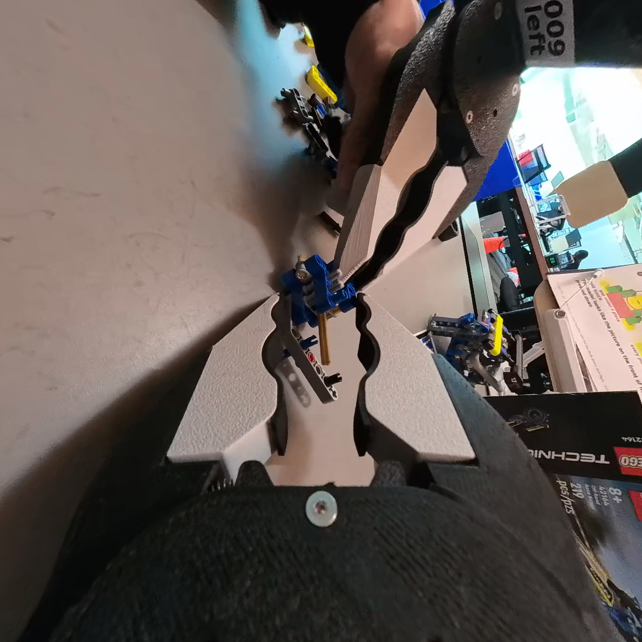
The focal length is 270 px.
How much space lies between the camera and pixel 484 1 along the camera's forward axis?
0.399ft

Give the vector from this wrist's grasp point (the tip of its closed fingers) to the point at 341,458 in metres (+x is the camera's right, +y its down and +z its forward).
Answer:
(0.012, 0.098, 0.011)

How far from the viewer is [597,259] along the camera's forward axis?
4435mm

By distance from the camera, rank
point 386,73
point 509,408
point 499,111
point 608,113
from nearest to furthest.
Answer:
point 386,73 → point 499,111 → point 509,408 → point 608,113

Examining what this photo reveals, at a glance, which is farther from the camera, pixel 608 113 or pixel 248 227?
pixel 608 113

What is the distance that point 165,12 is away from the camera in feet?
0.478

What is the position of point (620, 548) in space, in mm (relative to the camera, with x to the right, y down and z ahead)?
(227, 172, 204)

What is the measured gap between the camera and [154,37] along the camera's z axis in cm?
13.7

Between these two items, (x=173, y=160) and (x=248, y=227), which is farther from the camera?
(x=248, y=227)

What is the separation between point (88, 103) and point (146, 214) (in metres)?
0.047

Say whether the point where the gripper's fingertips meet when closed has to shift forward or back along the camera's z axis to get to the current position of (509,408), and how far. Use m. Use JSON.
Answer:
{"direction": "forward", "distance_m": 0.125}

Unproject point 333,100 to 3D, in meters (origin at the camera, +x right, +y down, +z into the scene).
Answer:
(0.011, -0.203, 0.248)

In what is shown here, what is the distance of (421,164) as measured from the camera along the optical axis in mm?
141

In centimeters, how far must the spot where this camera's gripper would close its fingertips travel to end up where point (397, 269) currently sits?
15.7

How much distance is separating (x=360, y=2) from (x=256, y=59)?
0.083 m

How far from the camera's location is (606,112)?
3994mm

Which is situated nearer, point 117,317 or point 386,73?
point 117,317

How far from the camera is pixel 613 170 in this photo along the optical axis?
144.1 centimetres

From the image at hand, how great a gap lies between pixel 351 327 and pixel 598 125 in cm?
641.1

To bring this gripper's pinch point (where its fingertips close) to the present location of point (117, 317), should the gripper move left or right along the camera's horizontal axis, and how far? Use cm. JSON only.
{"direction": "left", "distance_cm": 7.6}

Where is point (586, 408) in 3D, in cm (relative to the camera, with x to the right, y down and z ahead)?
(23.5, 7.8, 23.9)

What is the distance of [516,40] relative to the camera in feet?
0.458

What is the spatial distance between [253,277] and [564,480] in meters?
0.309

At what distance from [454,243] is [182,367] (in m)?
0.480

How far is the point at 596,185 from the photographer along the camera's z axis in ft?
4.854

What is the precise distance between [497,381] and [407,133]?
0.257 m

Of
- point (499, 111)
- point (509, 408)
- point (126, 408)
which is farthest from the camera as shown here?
point (509, 408)
